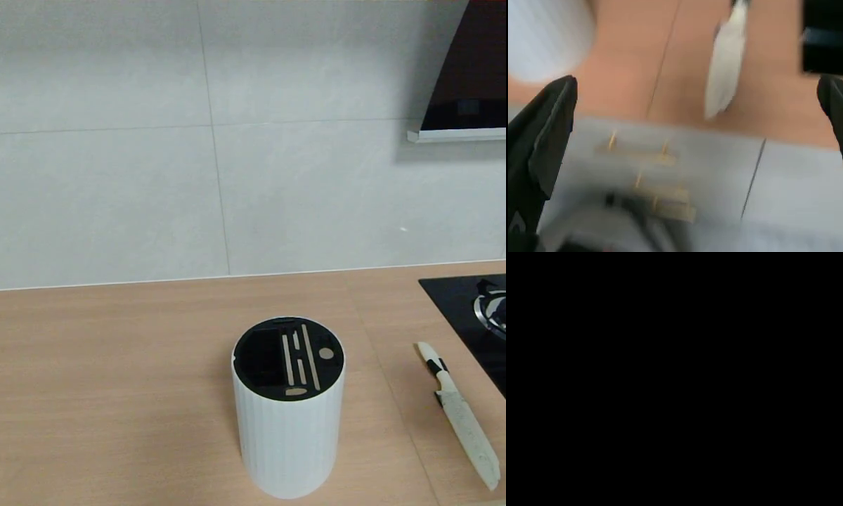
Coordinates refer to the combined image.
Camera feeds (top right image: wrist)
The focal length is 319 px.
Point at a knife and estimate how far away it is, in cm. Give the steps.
Location: (726, 53)
Edges: (714, 41), (744, 46)
Apparent span = sqrt((744 - 714)^2 + (46 - 41)^2) = 30 px
Real span: about 4.2 cm
Depth = focal length * real span / apparent span = 319 * 4.2 / 30 = 44.7 cm
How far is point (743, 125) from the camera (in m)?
0.405
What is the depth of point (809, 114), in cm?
40.0
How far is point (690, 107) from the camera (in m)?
0.422
